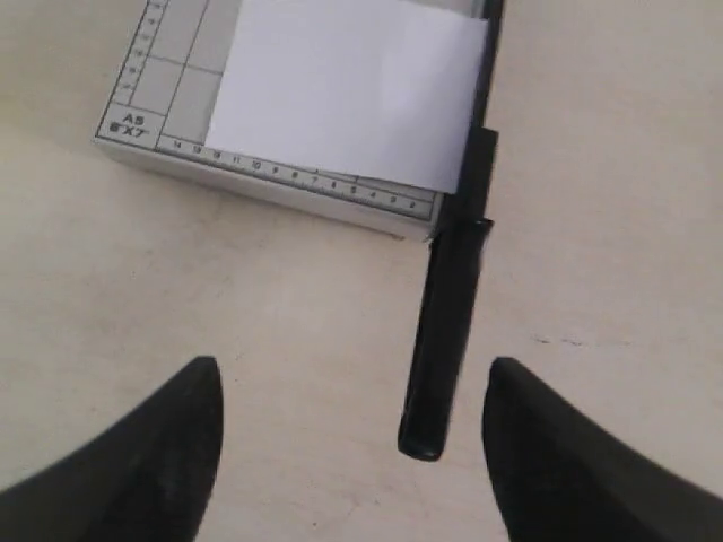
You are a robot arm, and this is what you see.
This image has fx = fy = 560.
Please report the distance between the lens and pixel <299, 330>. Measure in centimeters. Depth: 29.6 cm.
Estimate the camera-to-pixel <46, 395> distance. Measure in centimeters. I'd estimate 28.6 cm.
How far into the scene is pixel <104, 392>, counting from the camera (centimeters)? The camera is 28.7 cm from pixel <104, 392>.
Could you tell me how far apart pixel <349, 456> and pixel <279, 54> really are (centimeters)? The distance is about 21.1 cm.
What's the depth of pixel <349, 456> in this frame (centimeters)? Pixel <349, 456> sits about 28.1 cm away.
